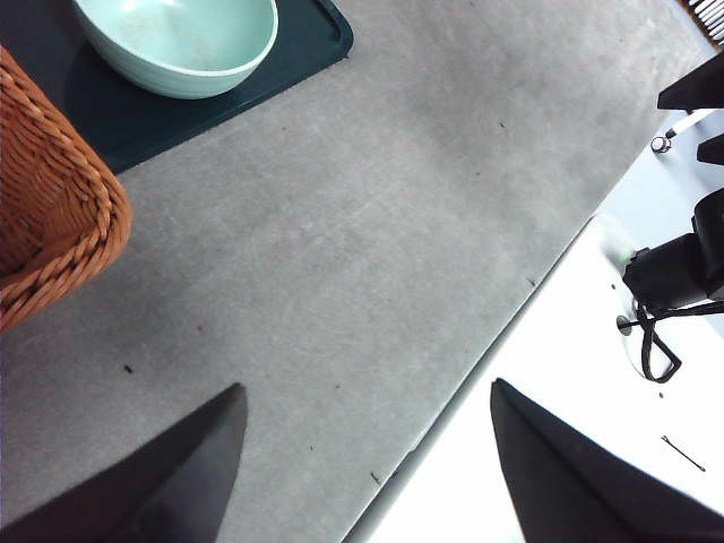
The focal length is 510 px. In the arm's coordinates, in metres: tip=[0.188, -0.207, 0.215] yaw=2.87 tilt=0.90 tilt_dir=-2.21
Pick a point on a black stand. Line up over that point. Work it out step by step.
Black stand: pixel (668, 273)
Spot straight below the gripper: (227, 472)
Error right in the image: about 0.362 m
Error up in the image: about 0.177 m
Image right, in the arm's axes = (cos(yaw), sin(yaw)) = (cos(2.87), sin(2.87)) = (-0.963, 0.268)
Image up, in the arm's axes = (-sin(yaw), cos(yaw)) = (-0.268, -0.963)
Move = error right * image right + error up * image up = 0.362 * (-0.963, 0.268) + 0.177 * (-0.268, -0.963) = (-0.396, -0.073) m
Target = tip + move = (0.188, -0.207) + (-0.396, -0.073) = (-0.208, -0.280) m
Length of the move = sqrt((-0.396)^2 + (-0.073)^2) = 0.403 m
Already lined up (within 0.02 m)? 0.403 >= 0.02, so no
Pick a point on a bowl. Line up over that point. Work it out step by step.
Bowl: pixel (182, 46)
Spot straight below the gripper: (227, 472)
Error right in the image: about -0.068 m
Error up in the image: about 0.273 m
Image right, in the arm's axes = (cos(yaw), sin(yaw)) = (cos(2.87), sin(2.87)) = (-0.963, 0.268)
Image up, in the arm's axes = (-sin(yaw), cos(yaw)) = (-0.268, -0.963)
Move = error right * image right + error up * image up = -0.068 * (-0.963, 0.268) + 0.273 * (-0.268, -0.963) = (-0.008, -0.281) m
Target = tip + move = (0.188, -0.207) + (-0.008, -0.281) = (0.180, -0.488) m
Length of the move = sqrt((-0.008)^2 + (-0.281)^2) = 0.281 m
Already lined up (within 0.02 m)? 0.281 >= 0.02, so no
